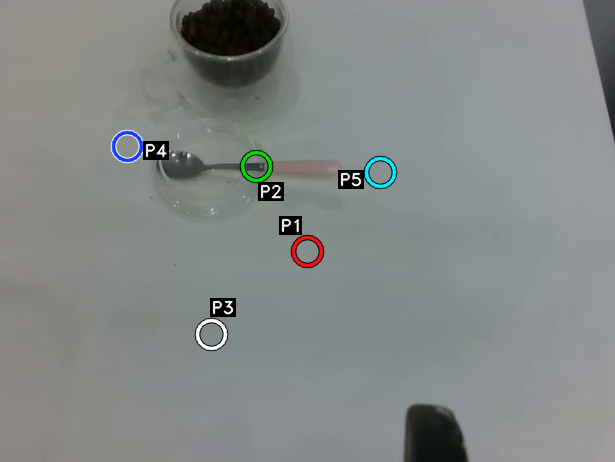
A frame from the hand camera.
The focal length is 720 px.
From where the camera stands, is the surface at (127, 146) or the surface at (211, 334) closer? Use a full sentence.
Of the surface at (127, 146) and the surface at (211, 334), the camera is closer to the surface at (211, 334).
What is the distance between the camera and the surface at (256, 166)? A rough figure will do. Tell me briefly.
The depth of the surface at (256, 166) is 56 cm.
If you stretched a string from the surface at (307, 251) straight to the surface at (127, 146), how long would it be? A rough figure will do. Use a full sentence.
distance from the surface at (307, 251) to the surface at (127, 146) is roughly 17 cm
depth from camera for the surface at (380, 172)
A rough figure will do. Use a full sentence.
The distance between the lens and the surface at (380, 172) is 56 cm.
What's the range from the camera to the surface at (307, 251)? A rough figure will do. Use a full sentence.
The z-distance from the camera to the surface at (307, 251) is 53 cm.
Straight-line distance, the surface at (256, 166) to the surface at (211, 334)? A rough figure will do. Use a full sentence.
The surface at (256, 166) and the surface at (211, 334) are 14 cm apart.
